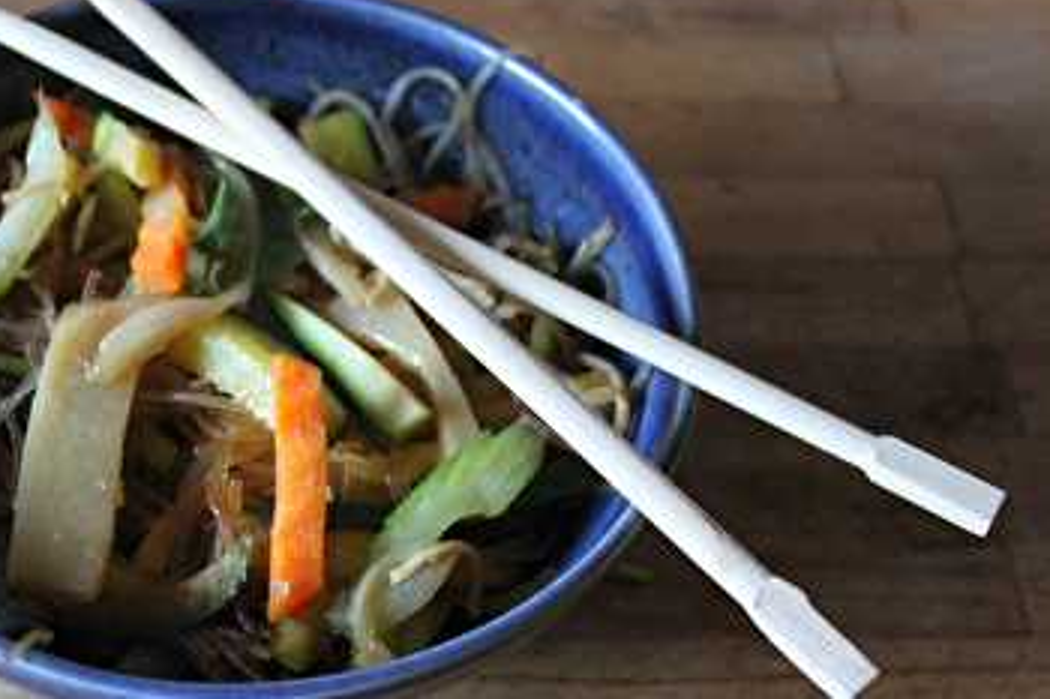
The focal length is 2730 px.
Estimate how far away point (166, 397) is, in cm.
47.8
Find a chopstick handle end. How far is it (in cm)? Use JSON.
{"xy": [934, 484], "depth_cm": 42.5}
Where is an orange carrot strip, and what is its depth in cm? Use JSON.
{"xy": [298, 487], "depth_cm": 45.6}
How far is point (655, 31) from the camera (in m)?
0.613
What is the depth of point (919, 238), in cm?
57.3
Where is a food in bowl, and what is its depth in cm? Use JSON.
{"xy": [214, 391], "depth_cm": 47.9}
